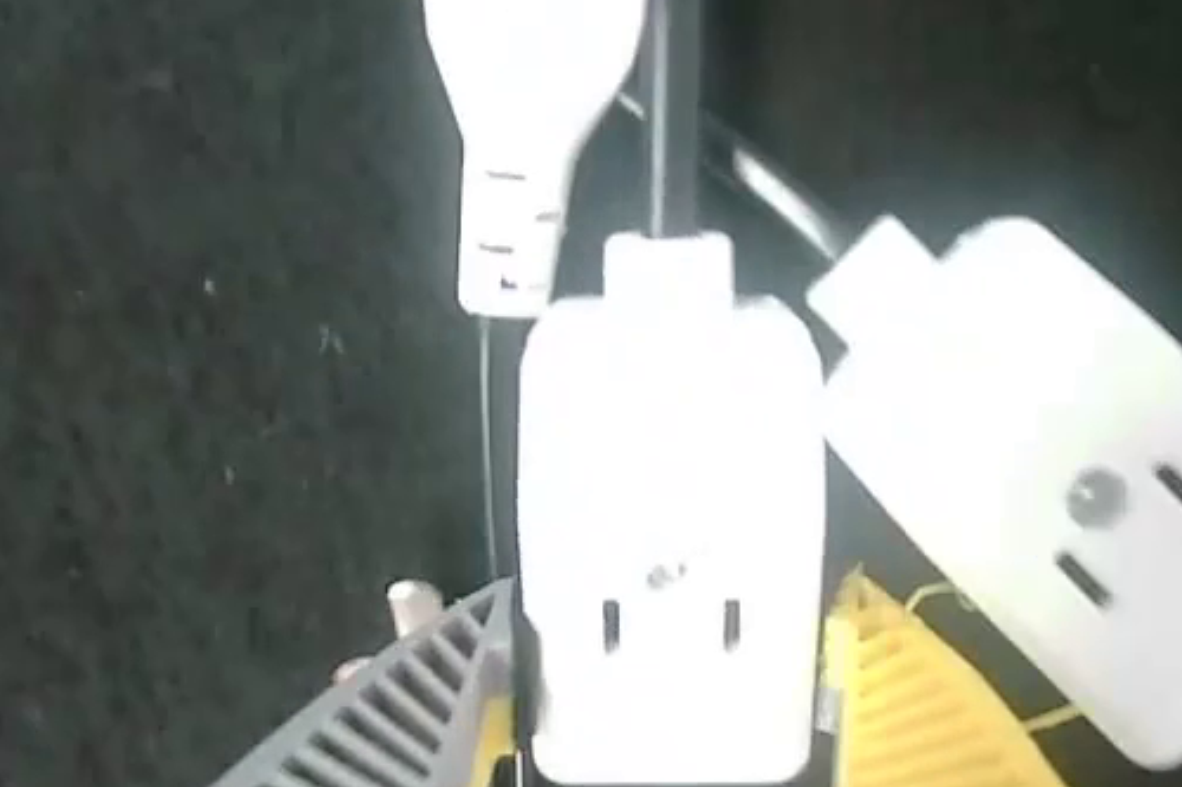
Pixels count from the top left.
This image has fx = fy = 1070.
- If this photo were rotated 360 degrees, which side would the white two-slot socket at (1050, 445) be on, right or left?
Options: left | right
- right
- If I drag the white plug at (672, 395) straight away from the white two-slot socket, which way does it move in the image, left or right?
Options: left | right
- left
